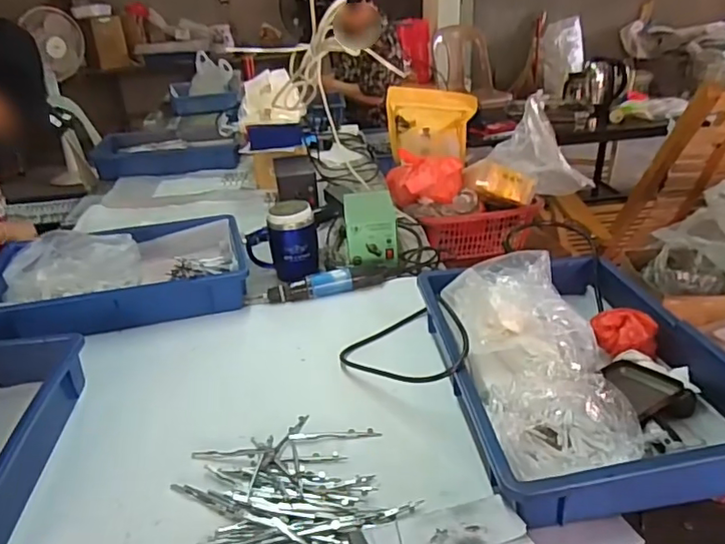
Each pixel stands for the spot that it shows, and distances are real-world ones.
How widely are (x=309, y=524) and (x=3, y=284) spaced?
2.436ft

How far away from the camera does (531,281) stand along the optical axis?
709mm

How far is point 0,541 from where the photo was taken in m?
0.54

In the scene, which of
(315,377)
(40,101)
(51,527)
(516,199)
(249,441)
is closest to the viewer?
(51,527)

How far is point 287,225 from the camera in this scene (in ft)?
3.38

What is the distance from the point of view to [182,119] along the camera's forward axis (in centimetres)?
276.5

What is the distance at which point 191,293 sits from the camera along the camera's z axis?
37.21 inches

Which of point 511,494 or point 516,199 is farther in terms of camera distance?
point 516,199

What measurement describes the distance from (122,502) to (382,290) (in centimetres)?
54.5

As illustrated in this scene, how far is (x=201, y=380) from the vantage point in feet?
2.61

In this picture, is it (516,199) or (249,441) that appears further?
(516,199)

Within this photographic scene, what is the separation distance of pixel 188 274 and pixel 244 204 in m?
0.57

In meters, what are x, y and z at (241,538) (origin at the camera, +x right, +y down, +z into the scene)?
(-0.119, 0.260, 0.532)

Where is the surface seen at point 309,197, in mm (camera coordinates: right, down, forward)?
(-132, -175, 1392)

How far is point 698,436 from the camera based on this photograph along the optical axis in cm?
61.4

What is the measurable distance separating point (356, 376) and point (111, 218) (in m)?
0.88

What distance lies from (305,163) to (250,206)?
0.585ft

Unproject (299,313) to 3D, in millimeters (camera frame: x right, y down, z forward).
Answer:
(-108, 71, 950)

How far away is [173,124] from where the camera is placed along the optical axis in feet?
8.82

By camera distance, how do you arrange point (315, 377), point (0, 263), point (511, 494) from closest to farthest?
1. point (511, 494)
2. point (315, 377)
3. point (0, 263)

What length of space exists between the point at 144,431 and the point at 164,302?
0.30 m

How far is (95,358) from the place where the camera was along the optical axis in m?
0.84

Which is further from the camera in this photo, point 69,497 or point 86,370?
point 86,370
